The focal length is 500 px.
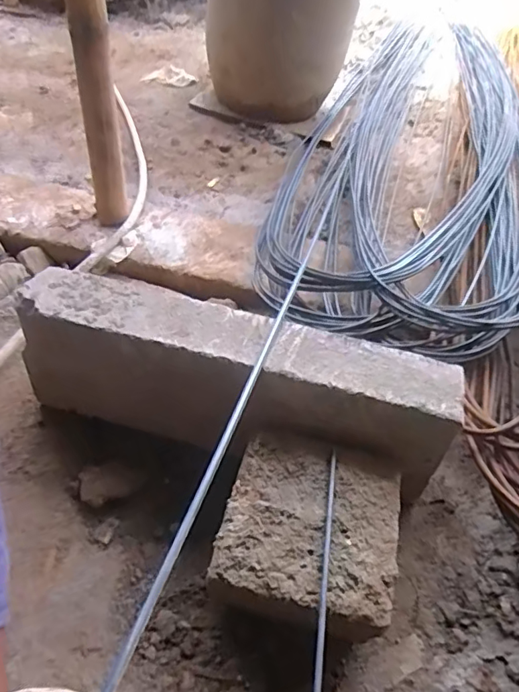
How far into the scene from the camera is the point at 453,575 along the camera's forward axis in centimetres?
66.6

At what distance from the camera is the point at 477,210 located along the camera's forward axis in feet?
3.705

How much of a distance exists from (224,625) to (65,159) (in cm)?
127.2

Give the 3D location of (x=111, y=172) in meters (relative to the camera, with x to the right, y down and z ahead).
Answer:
(-0.307, -0.360, 1.039)

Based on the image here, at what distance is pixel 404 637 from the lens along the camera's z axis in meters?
0.608

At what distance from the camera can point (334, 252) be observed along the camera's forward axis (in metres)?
1.123

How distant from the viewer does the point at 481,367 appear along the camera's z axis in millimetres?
804

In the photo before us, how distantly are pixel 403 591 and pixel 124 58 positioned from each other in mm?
2229

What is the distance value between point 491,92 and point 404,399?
1890 millimetres

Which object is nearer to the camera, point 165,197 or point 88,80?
point 88,80

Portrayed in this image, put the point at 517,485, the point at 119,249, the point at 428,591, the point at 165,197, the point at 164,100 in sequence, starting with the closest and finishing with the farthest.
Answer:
the point at 428,591 < the point at 517,485 < the point at 119,249 < the point at 165,197 < the point at 164,100

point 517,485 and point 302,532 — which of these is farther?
point 517,485

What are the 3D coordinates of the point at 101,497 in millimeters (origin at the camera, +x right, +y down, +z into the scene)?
(-212, 203, 671)

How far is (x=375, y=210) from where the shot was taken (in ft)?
4.360

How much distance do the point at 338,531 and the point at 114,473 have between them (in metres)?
0.322

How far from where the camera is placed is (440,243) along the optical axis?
3.287ft

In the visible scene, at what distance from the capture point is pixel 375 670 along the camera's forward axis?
584mm

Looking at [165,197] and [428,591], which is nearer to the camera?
[428,591]

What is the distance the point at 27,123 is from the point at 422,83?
167.3cm

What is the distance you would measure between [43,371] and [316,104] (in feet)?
4.621

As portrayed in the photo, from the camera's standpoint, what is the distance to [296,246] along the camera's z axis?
3.741 feet

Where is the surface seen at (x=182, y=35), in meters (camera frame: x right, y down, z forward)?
(-0.346, -1.399, 2.255)

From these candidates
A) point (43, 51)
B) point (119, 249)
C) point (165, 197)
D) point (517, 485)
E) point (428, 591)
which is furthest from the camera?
point (43, 51)
